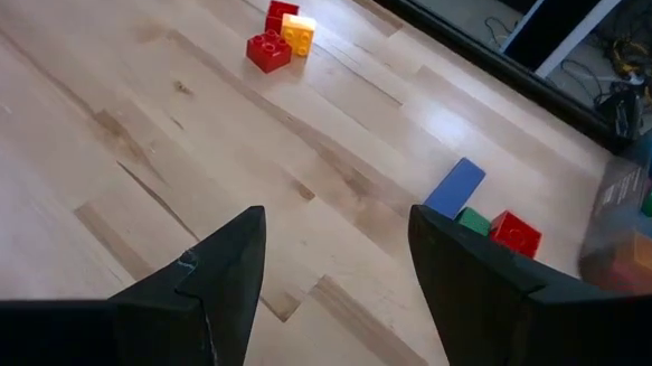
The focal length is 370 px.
Scanning the photo bottom row first and moving up, which gets encountered earlier, the yellow cube located at (x=299, y=26) or the blue block located at (x=449, y=198)?
the blue block
If I nudge the yellow cube located at (x=299, y=26) closer to the blue block located at (x=449, y=198), which way does it travel in the photo, right or left?
right
Listing the blue block located at (x=449, y=198) and the yellow cube located at (x=299, y=26) by position from left to right, someone accidentally reversed the order. Which ended up first, the blue block located at (x=449, y=198) or the yellow cube located at (x=299, y=26)?
the blue block
